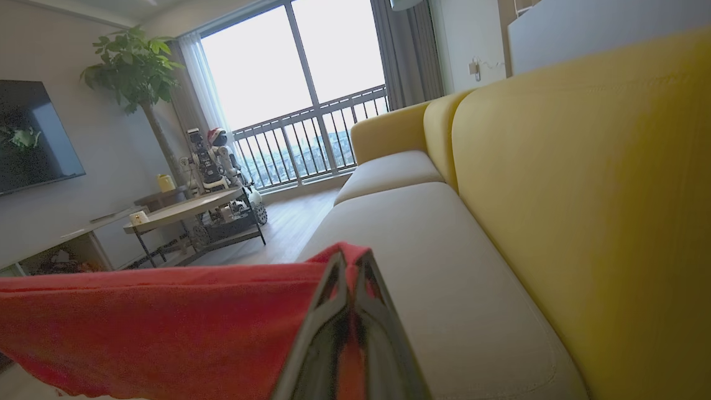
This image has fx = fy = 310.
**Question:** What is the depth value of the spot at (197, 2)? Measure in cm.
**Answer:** About 336.6 cm.

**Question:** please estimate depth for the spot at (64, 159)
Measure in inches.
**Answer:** 90.0 in from the camera.

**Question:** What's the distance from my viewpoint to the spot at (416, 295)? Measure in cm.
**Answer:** Looks like 52.9 cm.

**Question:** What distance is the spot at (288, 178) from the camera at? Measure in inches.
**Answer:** The depth is 160.8 in.

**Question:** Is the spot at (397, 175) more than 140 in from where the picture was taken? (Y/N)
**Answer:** N

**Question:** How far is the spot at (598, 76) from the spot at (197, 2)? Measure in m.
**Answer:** Straight line: 4.036 m.

